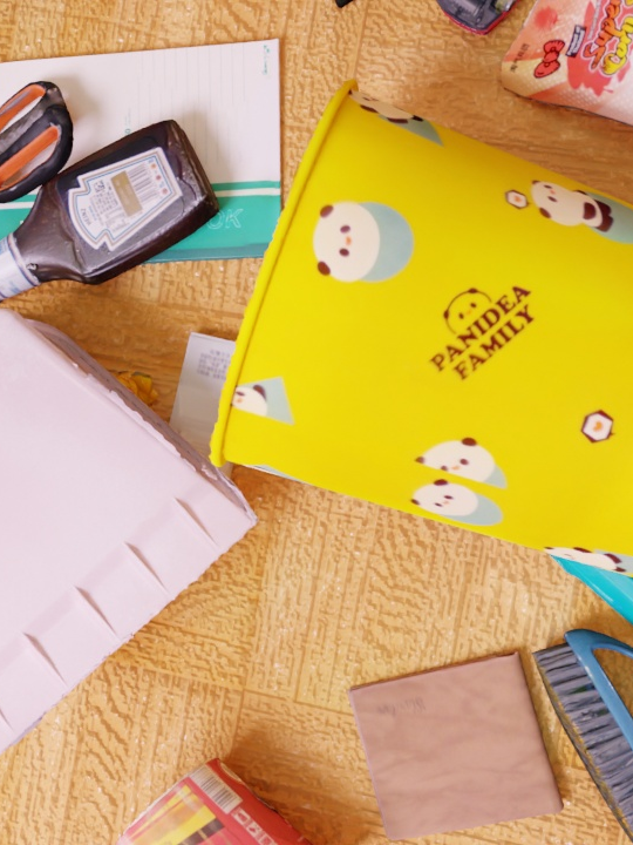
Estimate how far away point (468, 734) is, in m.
0.678
